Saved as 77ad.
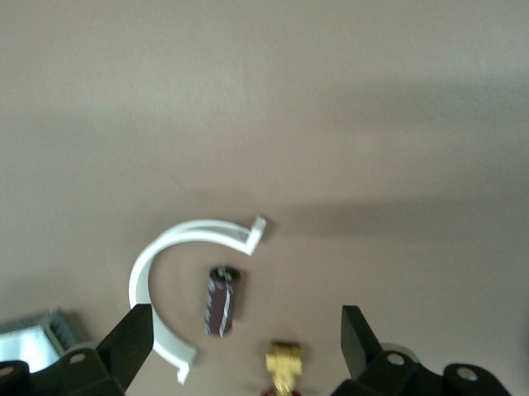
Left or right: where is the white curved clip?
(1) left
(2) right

1

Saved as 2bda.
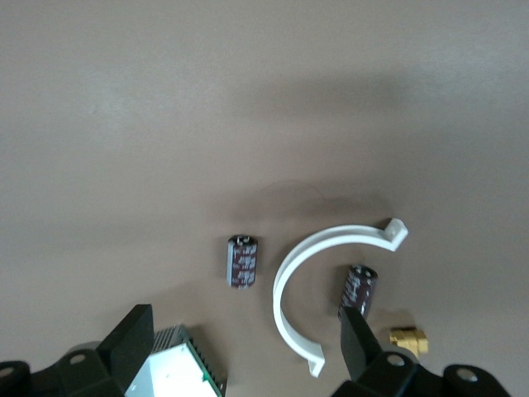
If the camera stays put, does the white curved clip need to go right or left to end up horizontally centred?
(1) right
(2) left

2

